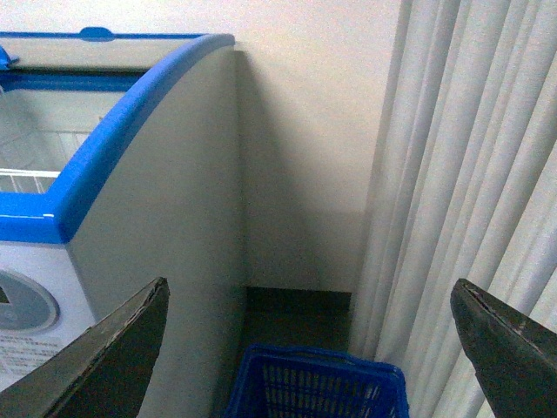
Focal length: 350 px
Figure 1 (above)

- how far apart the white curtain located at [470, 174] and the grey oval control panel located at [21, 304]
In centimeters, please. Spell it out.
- Forty-seven centimetres.
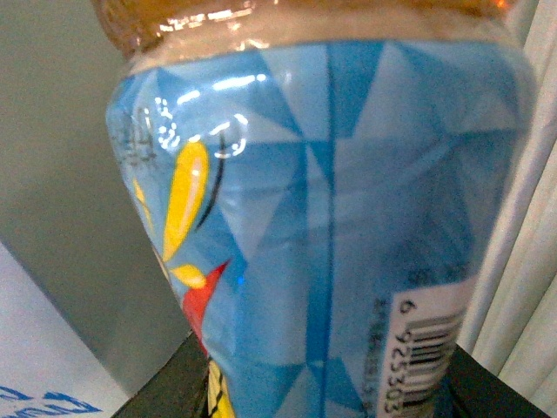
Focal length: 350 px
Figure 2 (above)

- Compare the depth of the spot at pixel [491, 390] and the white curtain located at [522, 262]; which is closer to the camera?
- The spot at pixel [491, 390].
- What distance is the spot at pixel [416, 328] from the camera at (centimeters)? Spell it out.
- Six centimetres.
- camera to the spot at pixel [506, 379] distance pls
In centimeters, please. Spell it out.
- Thirty-eight centimetres.
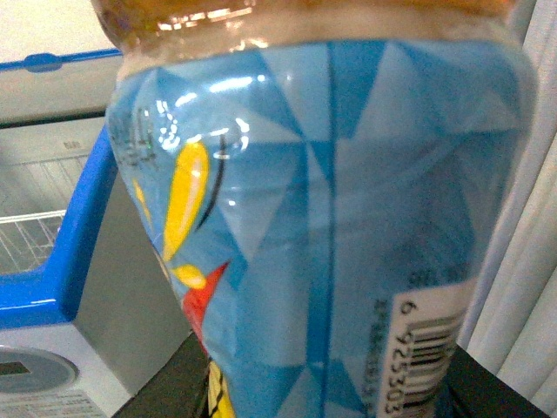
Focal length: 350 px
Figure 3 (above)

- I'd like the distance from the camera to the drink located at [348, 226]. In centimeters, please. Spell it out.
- Six centimetres.
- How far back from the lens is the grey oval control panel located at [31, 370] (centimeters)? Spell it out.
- Thirty-one centimetres.
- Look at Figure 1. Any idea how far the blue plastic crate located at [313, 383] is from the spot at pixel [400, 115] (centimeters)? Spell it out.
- Fifty-three centimetres.
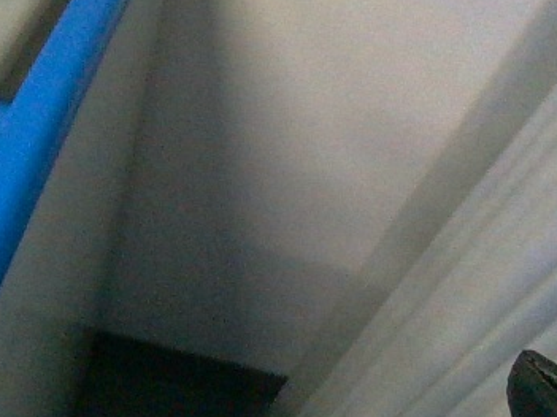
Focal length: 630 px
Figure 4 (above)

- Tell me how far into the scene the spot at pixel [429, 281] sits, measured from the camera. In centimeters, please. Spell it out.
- Sixty-one centimetres.
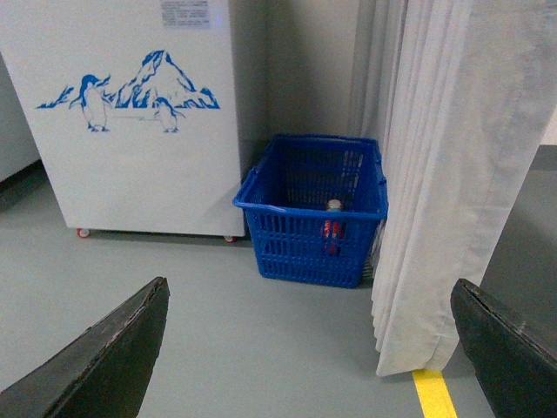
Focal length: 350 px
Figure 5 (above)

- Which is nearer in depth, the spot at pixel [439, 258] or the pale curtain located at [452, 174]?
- The pale curtain located at [452, 174].
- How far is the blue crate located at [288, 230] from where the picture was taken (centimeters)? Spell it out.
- Seventy-eight centimetres.
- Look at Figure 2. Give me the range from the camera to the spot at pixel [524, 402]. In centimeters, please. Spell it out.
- Six centimetres.
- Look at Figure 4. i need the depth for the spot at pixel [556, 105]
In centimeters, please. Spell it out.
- Forty-nine centimetres.
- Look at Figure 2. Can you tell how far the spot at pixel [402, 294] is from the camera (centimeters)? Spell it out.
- Six centimetres.
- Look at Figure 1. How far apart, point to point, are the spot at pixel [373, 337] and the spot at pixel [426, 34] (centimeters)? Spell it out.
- Fifty-seven centimetres.
